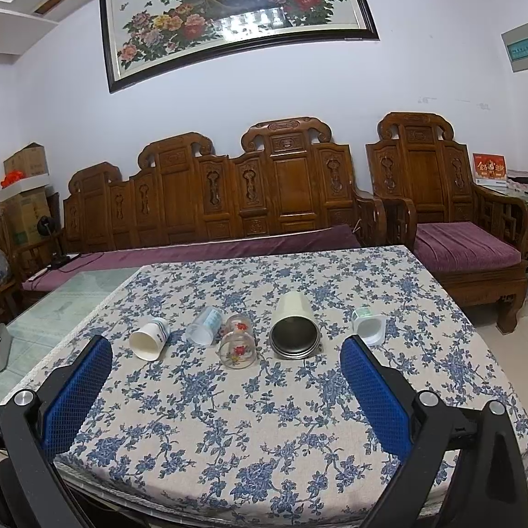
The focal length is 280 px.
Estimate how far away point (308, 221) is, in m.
1.51
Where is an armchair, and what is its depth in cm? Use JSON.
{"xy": [465, 231], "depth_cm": 104.3}
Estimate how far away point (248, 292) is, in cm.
75.8
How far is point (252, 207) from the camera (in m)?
1.61
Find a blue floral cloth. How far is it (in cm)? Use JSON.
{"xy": [267, 448], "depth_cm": 31.6}
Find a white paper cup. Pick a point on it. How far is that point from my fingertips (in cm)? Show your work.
Where the fingertips would meet: pixel (228, 338), depth ≈ 12.9 cm
White paper cup: pixel (147, 343), depth ≈ 53.3 cm
Forward = object depth − fingertip depth = 53.3 − 12.9 = 40.4 cm
Right of the fingertips ≈ -15.8 cm
Down from the fingertips ≈ 12.9 cm
Total distance = √(forward² + right² + down²) = √(40.4² + (-15.8)² + 12.9²) = 45.3 cm
